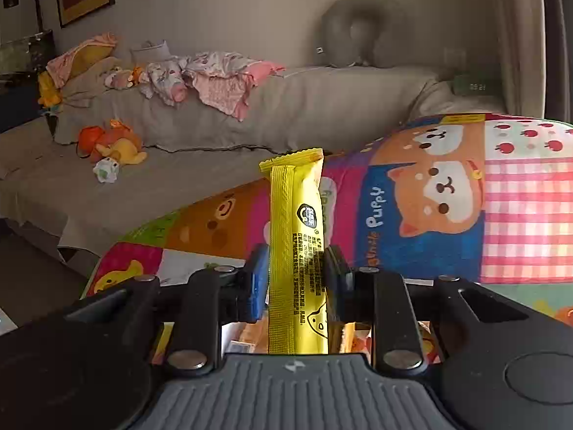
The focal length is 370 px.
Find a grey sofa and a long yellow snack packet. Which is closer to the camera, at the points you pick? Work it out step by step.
Grey sofa: pixel (240, 134), depth: about 140.3 cm
Long yellow snack packet: pixel (296, 222), depth: about 12.6 cm
Compare the depths: 12.6 < 140.3
Answer: long yellow snack packet
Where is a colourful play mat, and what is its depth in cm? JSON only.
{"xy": [509, 207], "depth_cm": 45.6}
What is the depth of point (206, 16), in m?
1.559
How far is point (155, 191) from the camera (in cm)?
119.5
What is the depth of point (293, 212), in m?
0.128
